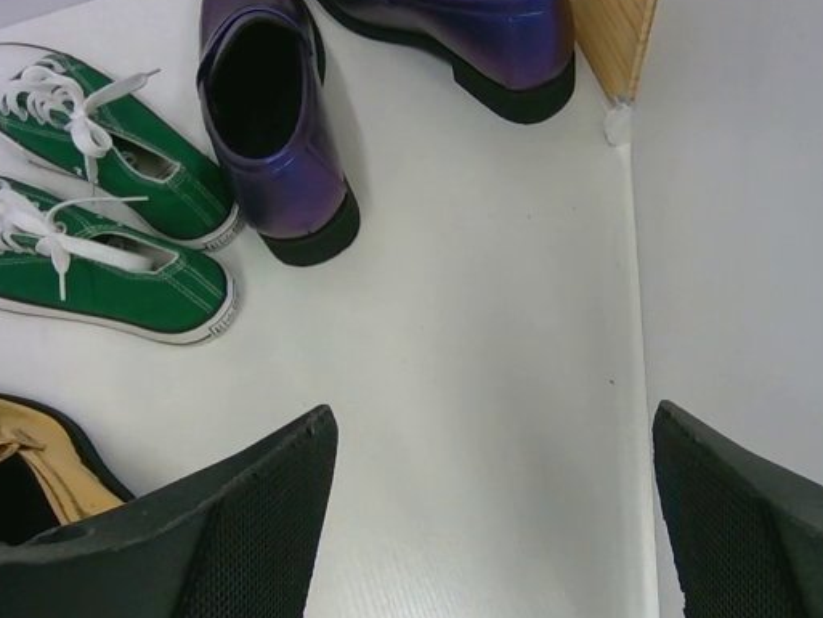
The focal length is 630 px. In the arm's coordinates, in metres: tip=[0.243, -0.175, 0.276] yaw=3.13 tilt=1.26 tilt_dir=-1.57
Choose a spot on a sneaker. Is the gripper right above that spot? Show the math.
Sneaker: pixel (50, 259)
Where the gripper would land: (505, 522)
Offset right in the image ≈ -0.296 m
Offset up in the image ≈ 0.160 m
Image right, in the arm's axes = (cos(yaw), sin(yaw)) = (cos(3.13), sin(3.13)) = (-1.000, 0.012)
Image up, in the arm's axes = (-sin(yaw), cos(yaw)) = (-0.012, -1.000)
Move = offset right * image right + offset up * image up = -0.296 * (-1.000, 0.012) + 0.160 * (-0.012, -1.000) = (0.294, -0.164) m
New position = tip + move = (0.243, -0.175) + (0.294, -0.164) = (0.537, -0.339) m
Distance to move = sqrt(0.294^2 + (-0.164)^2) = 0.337 m
Lined up (within 0.02 m)? 0.337 >= 0.02, so no
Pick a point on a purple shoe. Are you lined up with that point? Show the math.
Purple shoe: pixel (260, 71)
Where the gripper would land: (505, 522)
Offset right in the image ≈ -0.165 m
Offset up in the image ≈ 0.290 m
Image right, in the arm's axes = (cos(yaw), sin(yaw)) = (cos(3.13), sin(3.13)) = (-1.000, 0.012)
Image up, in the arm's axes = (-sin(yaw), cos(yaw)) = (-0.012, -1.000)
Move = offset right * image right + offset up * image up = -0.165 * (-1.000, 0.012) + 0.290 * (-0.012, -1.000) = (0.162, -0.292) m
New position = tip + move = (0.243, -0.175) + (0.162, -0.292) = (0.405, -0.467) m
Distance to move = sqrt(0.162^2 + (-0.292)^2) = 0.334 m
Lined up (within 0.02 m)? 0.334 >= 0.02, so no
